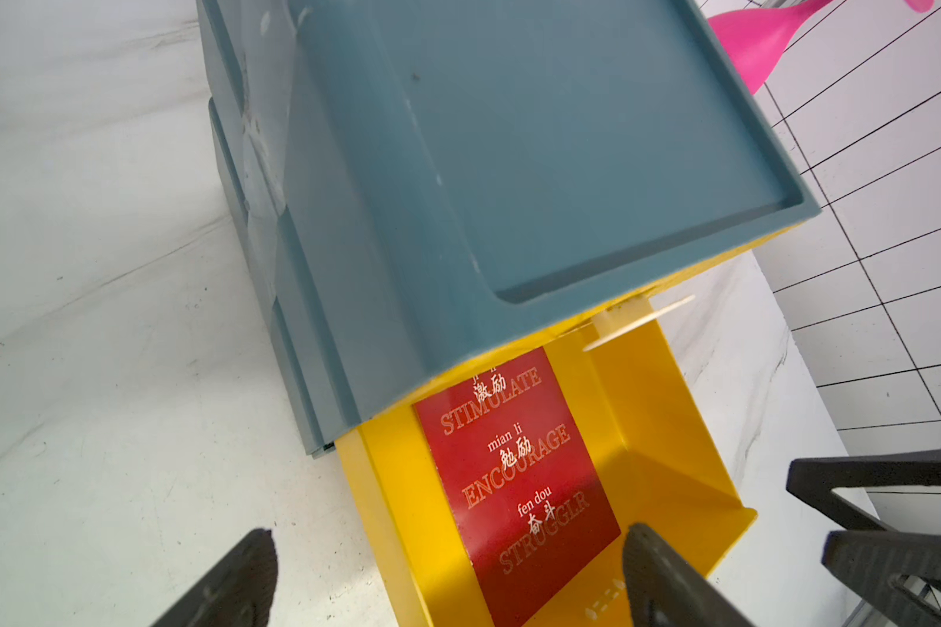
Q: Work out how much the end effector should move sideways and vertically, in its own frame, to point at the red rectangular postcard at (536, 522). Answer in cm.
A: 5.4 cm right, 10.8 cm down.
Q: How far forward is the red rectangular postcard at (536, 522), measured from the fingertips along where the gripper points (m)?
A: 0.087 m.
